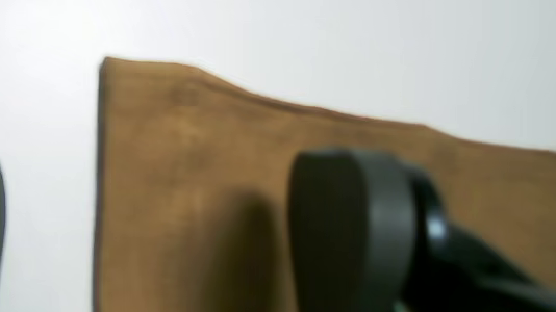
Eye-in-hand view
[request] how far away is pixel (267, 163) from pixel (151, 132)
In meters, please. A rough figure will do.
[reply] 0.03 meters
[request] What distance separates pixel (327, 53) from the camera? In meters, please. A rough figure will do.
[reply] 0.15 meters
[request] Could you estimate how far pixel (382, 77) is from the camera? In meters, please. A rough figure will do.
[reply] 0.16 meters
[request] quick q: pixel (66, 159) under 0.06 meters from the cam?
[reply] No
[request] how far pixel (66, 159) from pixel (402, 273)
In meters, please. A rough figure will do.
[reply] 0.08 meters
[request] Estimate depth: pixel (101, 210). In meters, please. A rough figure will do.
[reply] 0.12 meters
[request] Estimate how far from the lens pixel (267, 163) is. In meters, please. A rough figure will do.
[reply] 0.14 meters
